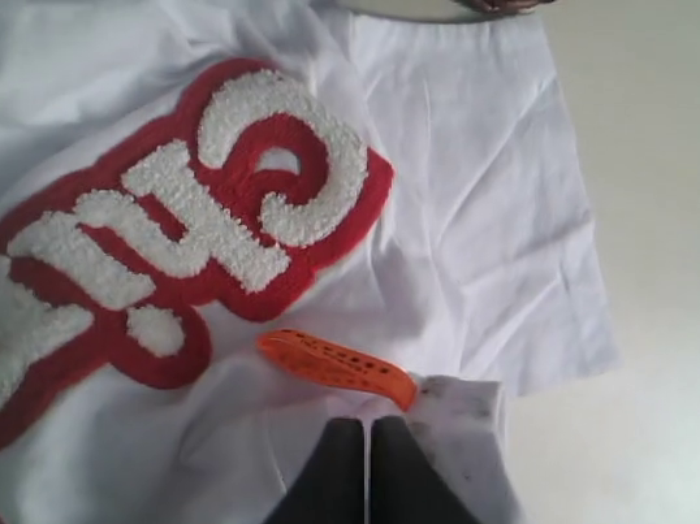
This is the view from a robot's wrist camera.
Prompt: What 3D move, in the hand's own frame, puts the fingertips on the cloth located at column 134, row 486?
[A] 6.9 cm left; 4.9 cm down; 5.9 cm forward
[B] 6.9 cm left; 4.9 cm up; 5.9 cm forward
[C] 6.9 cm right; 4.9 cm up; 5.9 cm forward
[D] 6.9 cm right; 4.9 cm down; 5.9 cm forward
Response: [A]

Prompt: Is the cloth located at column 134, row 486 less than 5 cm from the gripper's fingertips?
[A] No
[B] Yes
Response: [A]

